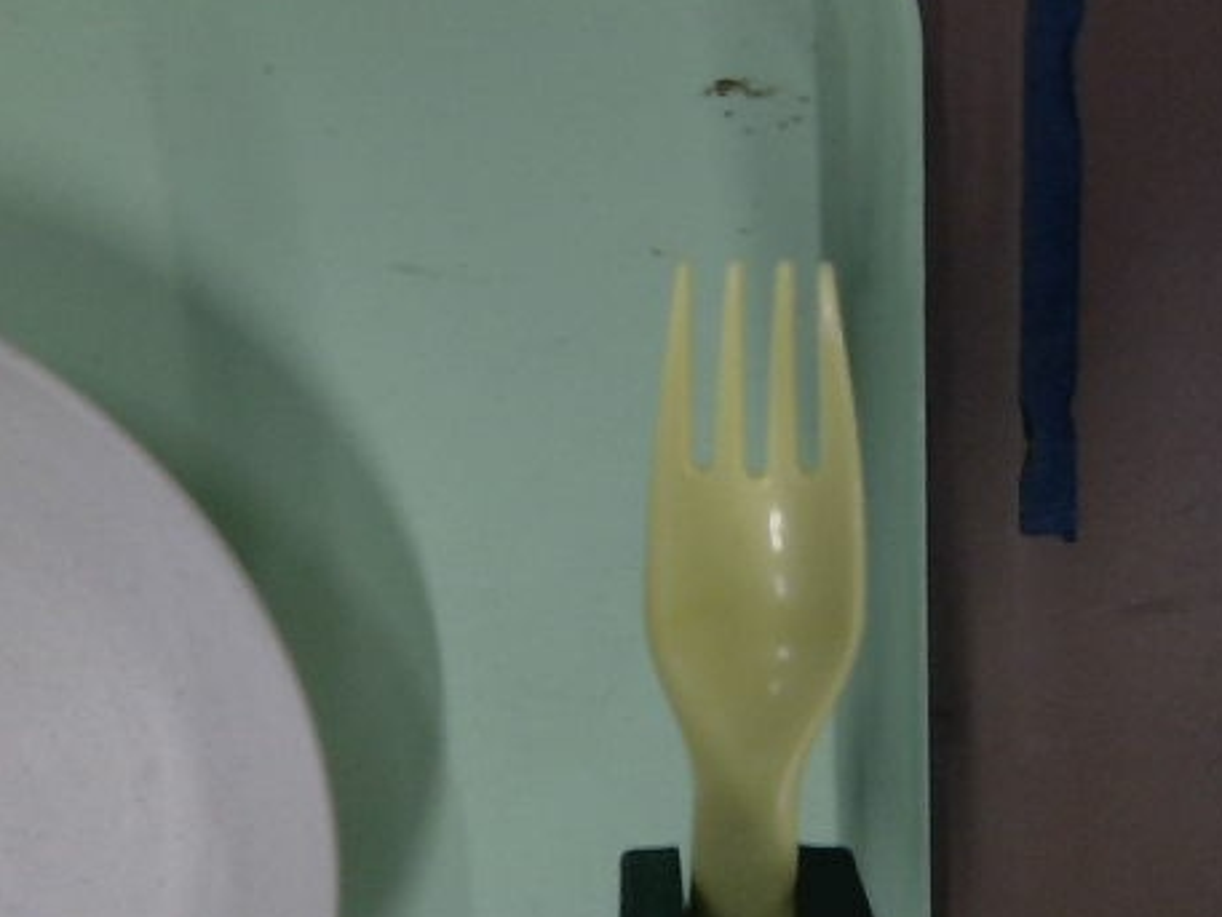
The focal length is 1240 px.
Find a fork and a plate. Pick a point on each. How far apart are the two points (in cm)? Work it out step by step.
Fork: at (755, 549), depth: about 15.6 cm
Plate: at (60, 848), depth: about 22.8 cm
Gap across the image: about 13.5 cm
Depth gap = 22.8 - 15.6 = 7.2 cm
Straight-line distance = sqrt(gap across the image^2 + depth gap^2) = sqrt(13.5^2 + 7.2^2) = 15.3 cm
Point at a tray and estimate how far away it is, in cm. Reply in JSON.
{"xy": [327, 153], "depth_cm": 20.7}
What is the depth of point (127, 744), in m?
0.224
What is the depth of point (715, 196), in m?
0.209
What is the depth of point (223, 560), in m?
0.206
